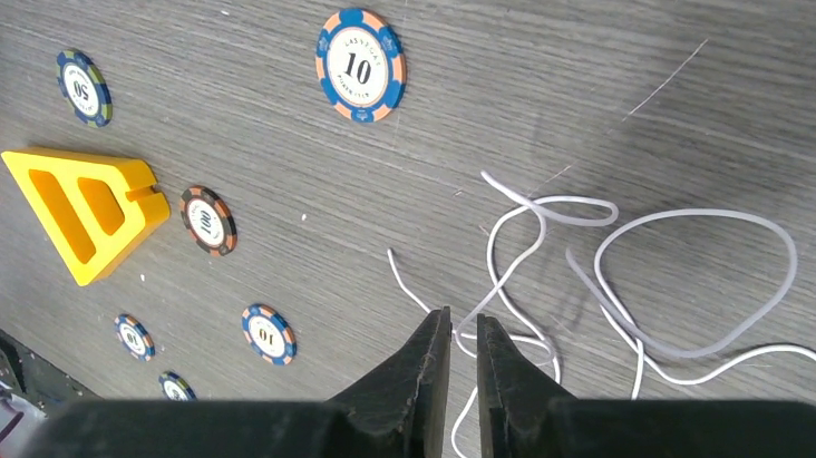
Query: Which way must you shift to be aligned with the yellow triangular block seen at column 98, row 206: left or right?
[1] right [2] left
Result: [2]
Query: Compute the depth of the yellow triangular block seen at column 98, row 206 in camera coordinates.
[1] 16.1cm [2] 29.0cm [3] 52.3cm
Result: [2]
